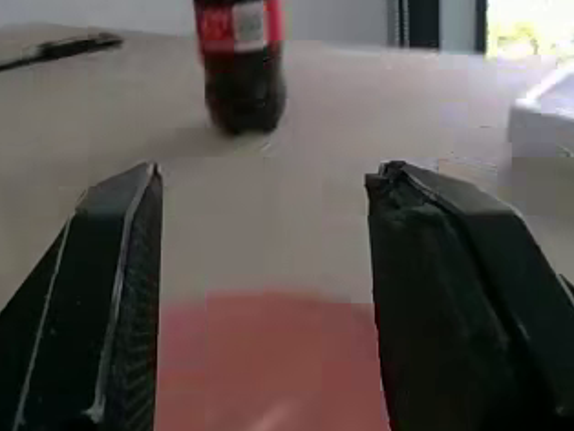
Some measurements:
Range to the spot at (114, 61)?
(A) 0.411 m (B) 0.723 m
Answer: (B) 0.723 m
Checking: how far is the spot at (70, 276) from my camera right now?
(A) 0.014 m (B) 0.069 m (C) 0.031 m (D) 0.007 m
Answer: (B) 0.069 m
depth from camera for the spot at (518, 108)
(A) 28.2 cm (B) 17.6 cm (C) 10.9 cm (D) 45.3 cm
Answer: (D) 45.3 cm
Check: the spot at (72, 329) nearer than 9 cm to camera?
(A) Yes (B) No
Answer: (A) Yes
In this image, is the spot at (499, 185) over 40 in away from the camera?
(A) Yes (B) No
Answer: (B) No
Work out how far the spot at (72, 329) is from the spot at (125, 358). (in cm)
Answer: 0.6 cm
